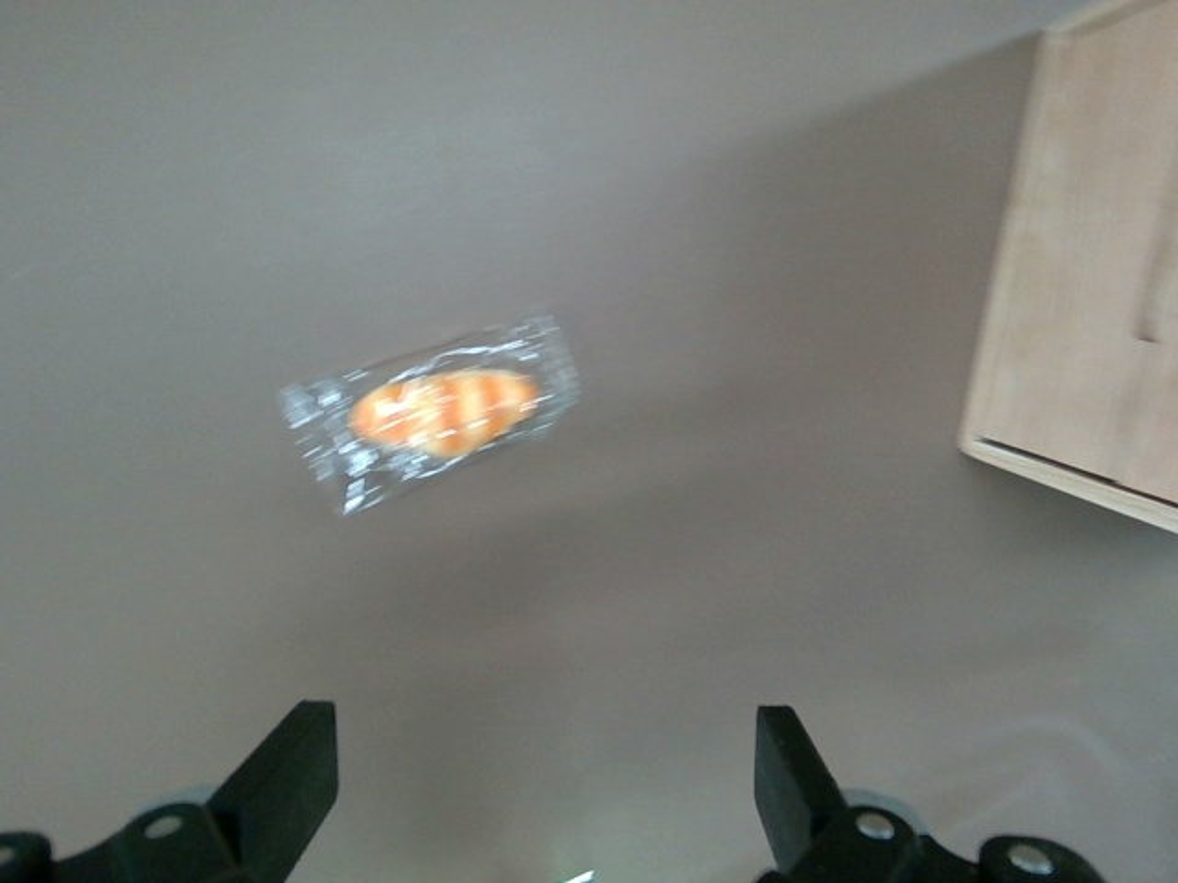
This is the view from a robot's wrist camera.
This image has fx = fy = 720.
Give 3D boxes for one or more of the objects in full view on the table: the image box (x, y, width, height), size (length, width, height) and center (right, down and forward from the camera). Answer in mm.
plastic wrapped bread: [280, 316, 298, 199]; [202, 96, 27]; [-107, -20, 514] mm

